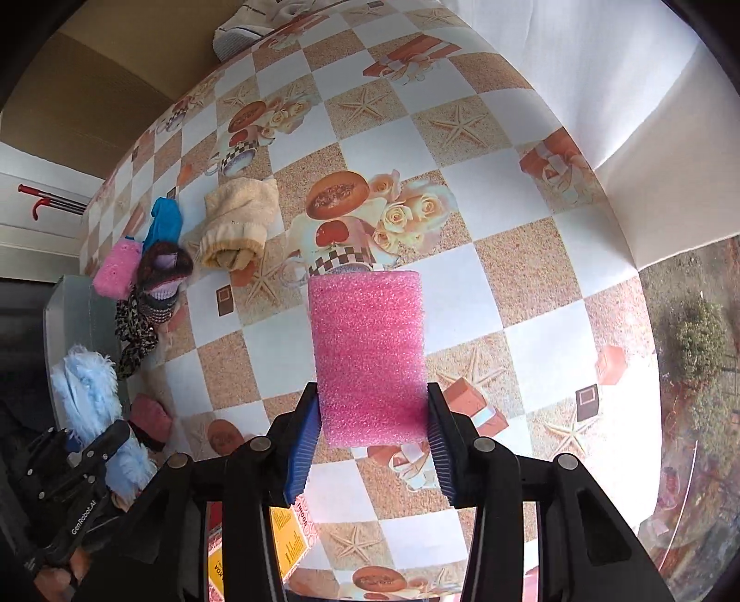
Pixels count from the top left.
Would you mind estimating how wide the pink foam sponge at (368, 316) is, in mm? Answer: roughly 42 mm
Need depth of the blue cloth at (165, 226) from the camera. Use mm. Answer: roughly 227 mm
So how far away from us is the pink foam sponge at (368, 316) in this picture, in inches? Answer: roughly 4.2 in
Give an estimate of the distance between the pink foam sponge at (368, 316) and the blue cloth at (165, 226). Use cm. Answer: roughly 26.0 cm
